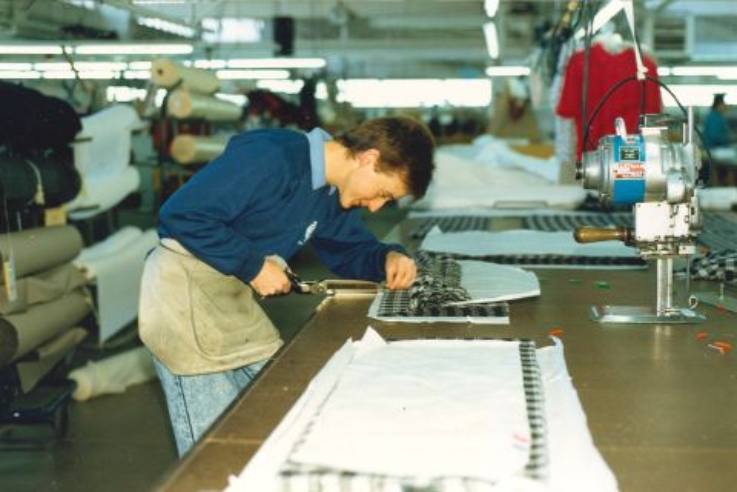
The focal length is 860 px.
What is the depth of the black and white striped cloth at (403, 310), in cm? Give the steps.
Edges: (370, 306), (508, 305)
True size ≈ 28.8 cm
Size in the image = √((508 - 370)² + (306 - 305)²) = 138 px
Distance = focal length × true size / size in the image = 860 × 28.8 / 138 = 179.5 cm
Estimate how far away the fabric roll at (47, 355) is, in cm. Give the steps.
Edges: (20, 388), (85, 329)
True size ≈ 38.0 cm
Size in the image = √((85 - 20)² + (388 - 329)²) = 88 px
Distance = focal length × true size / size in the image = 860 × 38.0 / 88 = 371.4 cm
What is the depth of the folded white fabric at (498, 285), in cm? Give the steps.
Edges: (460, 283), (538, 279)
True size ≈ 19.1 cm
Size in the image = √((538 - 460)² + (283 - 279)²) = 78 px
Distance = focal length × true size / size in the image = 860 × 19.1 / 78 = 210.6 cm
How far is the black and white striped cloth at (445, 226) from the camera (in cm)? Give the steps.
Edges: (409, 231), (489, 220)
True size ≈ 34.8 cm
Size in the image = √((489 - 409)² + (231 - 220)²) = 81 px
Distance = focal length × true size / size in the image = 860 × 34.8 / 81 = 369.5 cm
